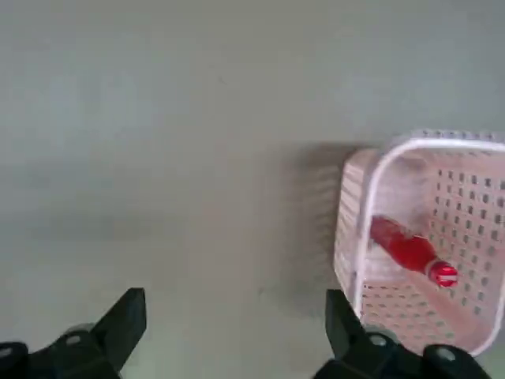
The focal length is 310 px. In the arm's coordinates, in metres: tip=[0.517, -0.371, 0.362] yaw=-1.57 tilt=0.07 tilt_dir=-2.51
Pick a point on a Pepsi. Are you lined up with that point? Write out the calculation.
Pepsi: at (410, 253)
Spot straight below the gripper: (243, 184)
Gap right in the picture ≈ 0.224 m
Gap up in the picture ≈ -0.076 m
Picture right, in the arm's axes = (cos(yaw), sin(yaw)) = (cos(-1.57), sin(-1.57)) = (0.001, -1.000)
Picture up, in the arm's axes = (-sin(yaw), cos(yaw)) = (1.000, 0.001)
Move = gap right * picture right + gap up * picture up = 0.224 * (0.001, -1.000) + (-0.076) * (1.000, 0.001) = (-0.076, -0.224) m
Goal = tip + move = (0.517, -0.371) + (-0.076, -0.224) = (0.441, -0.595) m
Distance to move = sqrt((-0.076)^2 + (-0.224)^2) = 0.237 m
Lined up (within 0.02 m)? 0.237 >= 0.02, so no
